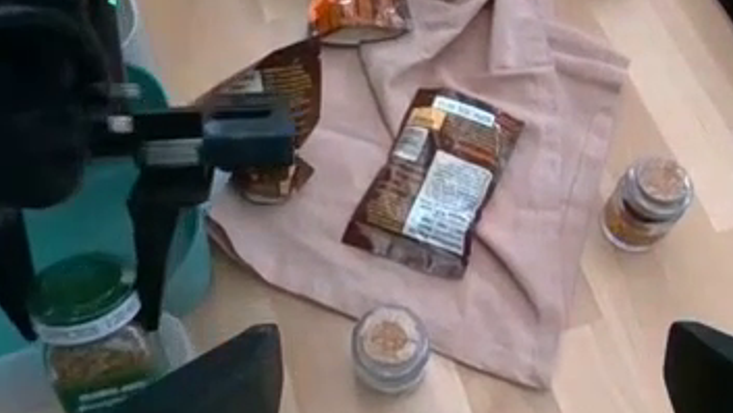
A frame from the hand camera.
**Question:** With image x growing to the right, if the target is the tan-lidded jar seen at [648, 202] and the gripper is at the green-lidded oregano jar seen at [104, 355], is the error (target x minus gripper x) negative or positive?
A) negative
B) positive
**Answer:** B

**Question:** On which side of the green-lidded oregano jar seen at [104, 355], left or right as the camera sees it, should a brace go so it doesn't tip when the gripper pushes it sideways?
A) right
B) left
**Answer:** B

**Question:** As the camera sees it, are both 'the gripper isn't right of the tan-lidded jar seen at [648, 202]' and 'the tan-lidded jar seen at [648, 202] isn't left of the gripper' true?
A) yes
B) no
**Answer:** A

